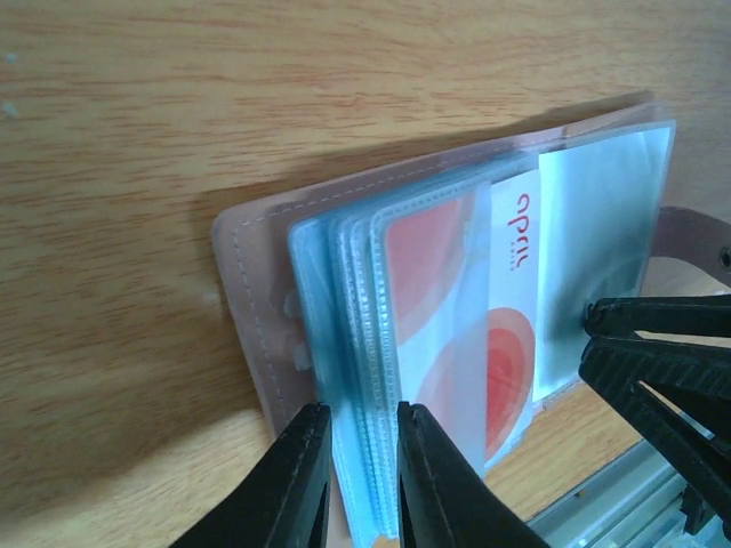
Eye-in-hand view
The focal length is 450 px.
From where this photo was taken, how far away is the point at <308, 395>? Roughly 103mm from the viewpoint.
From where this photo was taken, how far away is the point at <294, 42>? Roughly 86mm from the viewpoint.
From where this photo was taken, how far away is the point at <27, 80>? Roughly 67mm from the viewpoint.
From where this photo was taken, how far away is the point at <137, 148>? Roughly 77mm from the viewpoint.
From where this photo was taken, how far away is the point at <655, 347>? Roughly 128mm from the viewpoint.
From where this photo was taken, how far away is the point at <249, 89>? Roughly 84mm from the viewpoint.
